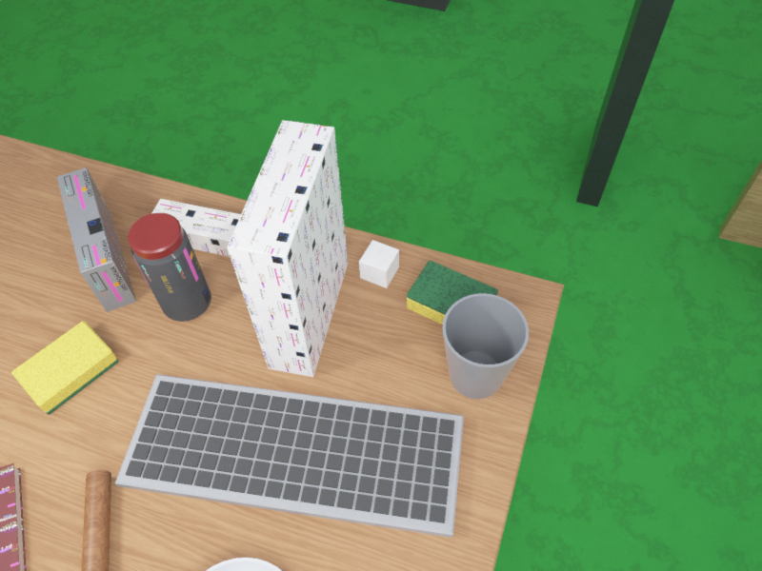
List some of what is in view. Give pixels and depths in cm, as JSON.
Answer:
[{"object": "box", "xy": [292, 246], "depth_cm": 61.3}, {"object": "jar", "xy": [170, 265], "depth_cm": 74.3}]

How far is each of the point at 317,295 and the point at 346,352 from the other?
0.330 feet

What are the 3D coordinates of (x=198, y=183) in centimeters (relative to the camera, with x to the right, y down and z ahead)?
(-55.5, -31.1, 204.8)

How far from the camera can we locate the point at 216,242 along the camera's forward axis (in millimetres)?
874

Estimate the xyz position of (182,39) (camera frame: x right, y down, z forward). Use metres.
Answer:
(-0.724, -0.897, 2.455)

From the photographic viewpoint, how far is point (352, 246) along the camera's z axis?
2.958 ft

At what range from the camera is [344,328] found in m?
0.829

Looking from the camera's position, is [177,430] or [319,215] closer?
[319,215]

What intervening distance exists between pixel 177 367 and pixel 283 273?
10.27 inches

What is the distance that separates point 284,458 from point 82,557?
0.216 metres

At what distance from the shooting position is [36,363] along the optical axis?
2.553 ft

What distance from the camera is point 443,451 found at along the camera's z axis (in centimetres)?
72.3

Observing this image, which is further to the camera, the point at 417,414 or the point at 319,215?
the point at 417,414

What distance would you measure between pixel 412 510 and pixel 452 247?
4.136 feet

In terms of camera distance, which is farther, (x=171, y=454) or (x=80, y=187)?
(x=80, y=187)

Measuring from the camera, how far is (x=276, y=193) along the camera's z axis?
0.640 meters

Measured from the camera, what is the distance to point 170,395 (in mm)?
767

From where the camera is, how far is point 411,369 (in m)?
0.795
